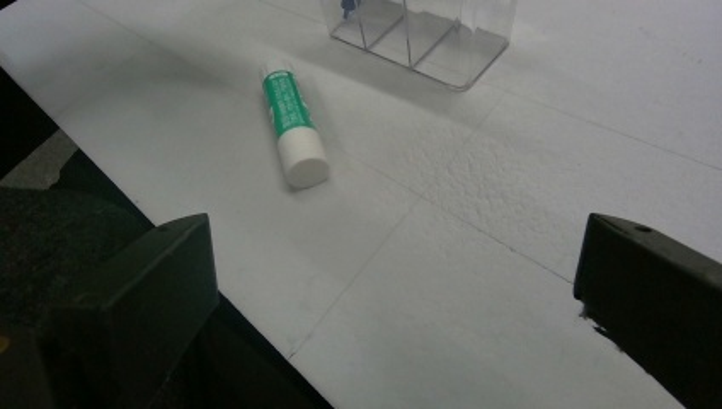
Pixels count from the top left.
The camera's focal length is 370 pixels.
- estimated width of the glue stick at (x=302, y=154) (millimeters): 22
